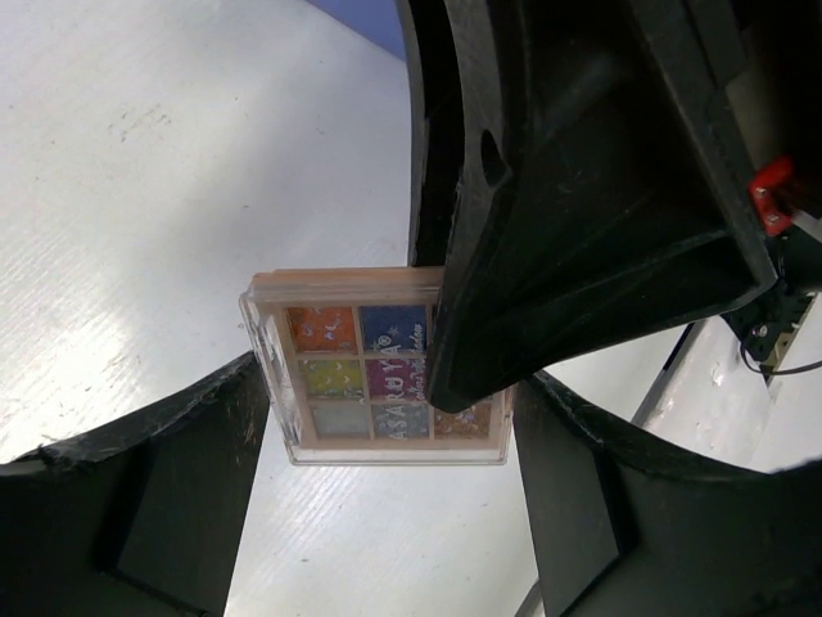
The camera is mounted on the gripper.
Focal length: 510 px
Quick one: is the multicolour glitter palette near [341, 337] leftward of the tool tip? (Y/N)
Y

